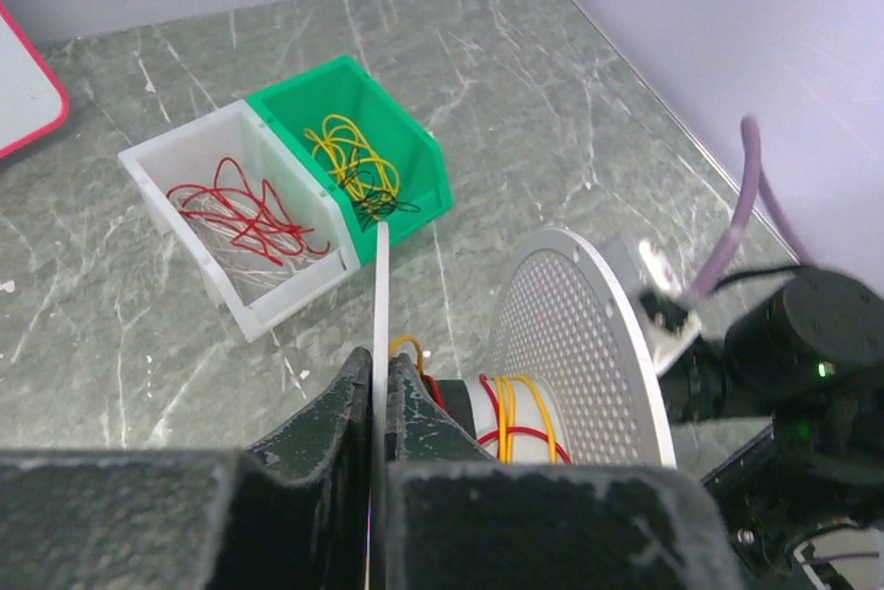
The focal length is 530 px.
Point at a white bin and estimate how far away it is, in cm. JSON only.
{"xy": [176, 159], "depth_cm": 46.1}
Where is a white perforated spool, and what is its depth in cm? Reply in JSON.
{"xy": [566, 338], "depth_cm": 17.5}
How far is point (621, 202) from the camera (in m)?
0.627
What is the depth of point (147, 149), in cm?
43.7
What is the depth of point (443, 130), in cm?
61.8
